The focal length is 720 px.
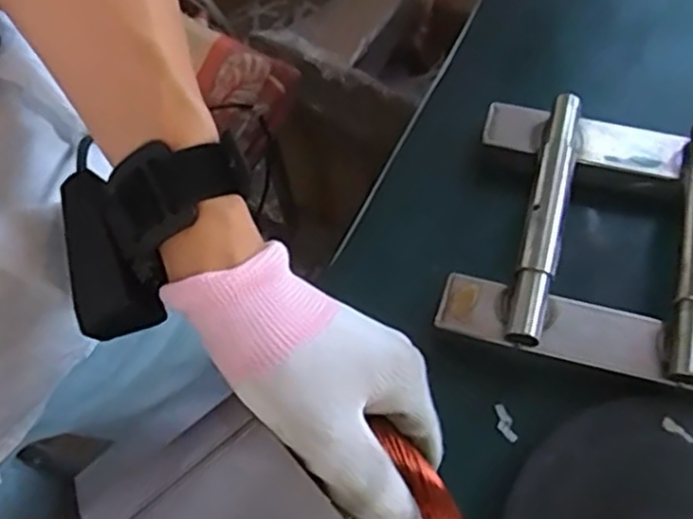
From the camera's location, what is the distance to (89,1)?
274 millimetres

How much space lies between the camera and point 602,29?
57.5 cm

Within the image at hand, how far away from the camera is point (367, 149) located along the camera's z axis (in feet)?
3.29

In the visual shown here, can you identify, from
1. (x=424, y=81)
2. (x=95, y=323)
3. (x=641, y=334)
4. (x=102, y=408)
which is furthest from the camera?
(x=424, y=81)

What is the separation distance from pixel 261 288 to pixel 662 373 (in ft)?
0.82

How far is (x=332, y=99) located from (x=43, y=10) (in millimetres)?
711

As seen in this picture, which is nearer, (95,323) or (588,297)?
(95,323)

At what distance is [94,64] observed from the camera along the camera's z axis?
0.28 m

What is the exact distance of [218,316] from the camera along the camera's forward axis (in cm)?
26.9

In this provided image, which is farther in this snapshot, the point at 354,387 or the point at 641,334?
the point at 641,334

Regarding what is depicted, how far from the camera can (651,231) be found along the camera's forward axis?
1.587 ft

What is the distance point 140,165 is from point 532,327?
234mm

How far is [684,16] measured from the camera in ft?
1.89

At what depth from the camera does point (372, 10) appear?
1227 mm

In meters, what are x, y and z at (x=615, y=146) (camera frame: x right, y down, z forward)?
(0.181, -0.076, 0.479)

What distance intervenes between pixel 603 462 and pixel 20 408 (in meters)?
0.30

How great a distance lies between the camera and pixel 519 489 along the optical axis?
15.61 inches

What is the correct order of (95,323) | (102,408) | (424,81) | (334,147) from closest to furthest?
(95,323)
(102,408)
(334,147)
(424,81)

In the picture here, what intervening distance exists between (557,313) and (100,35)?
0.936 feet

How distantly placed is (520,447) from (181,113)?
0.27 metres

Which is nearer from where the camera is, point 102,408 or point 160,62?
point 160,62

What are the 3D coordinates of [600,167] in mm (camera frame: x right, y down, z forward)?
(169, -61, 474)

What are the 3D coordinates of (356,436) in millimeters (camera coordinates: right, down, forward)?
(4, 65, 267)
